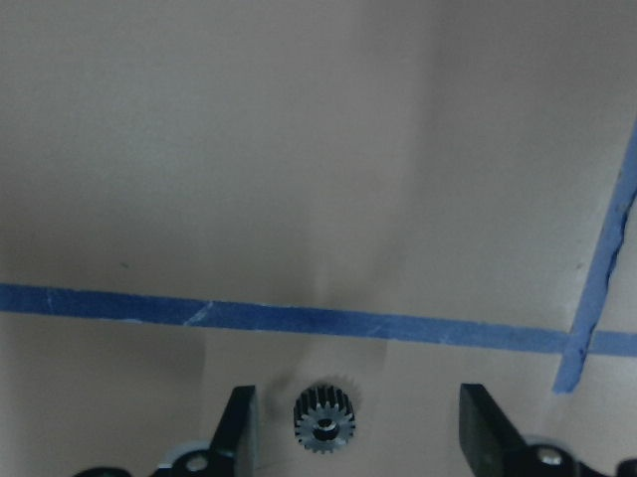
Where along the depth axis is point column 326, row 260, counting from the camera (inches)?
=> 6.1 in
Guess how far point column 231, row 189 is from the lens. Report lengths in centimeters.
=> 14.5 cm
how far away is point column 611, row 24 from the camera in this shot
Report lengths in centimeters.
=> 14.0 cm
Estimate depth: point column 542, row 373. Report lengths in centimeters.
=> 17.4 cm
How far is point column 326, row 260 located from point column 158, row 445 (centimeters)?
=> 9.3 cm
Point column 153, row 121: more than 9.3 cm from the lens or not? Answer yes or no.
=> yes
